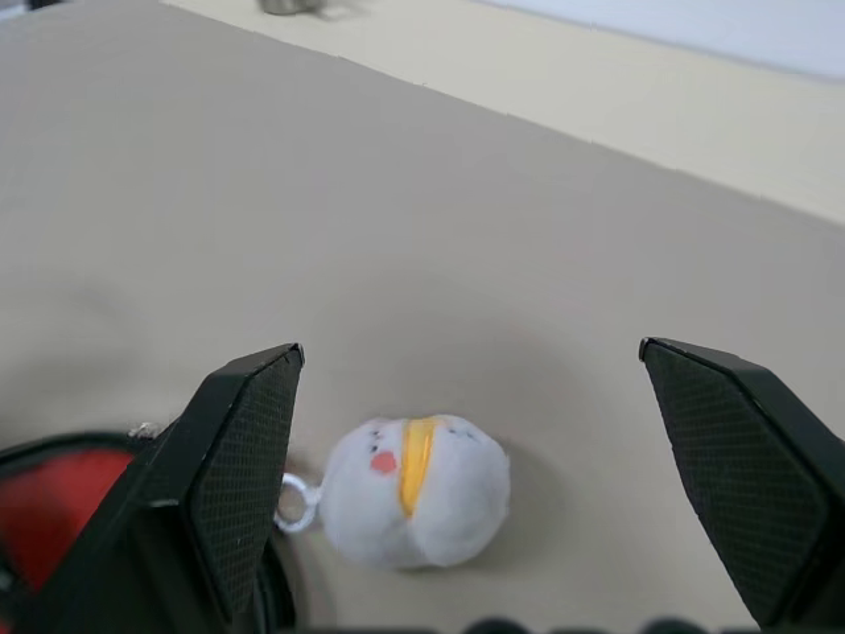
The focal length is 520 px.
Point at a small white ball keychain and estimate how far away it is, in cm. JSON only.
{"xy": [416, 488], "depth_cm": 16.5}
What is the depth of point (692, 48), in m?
0.49
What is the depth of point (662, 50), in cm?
47.9
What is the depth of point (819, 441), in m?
0.06
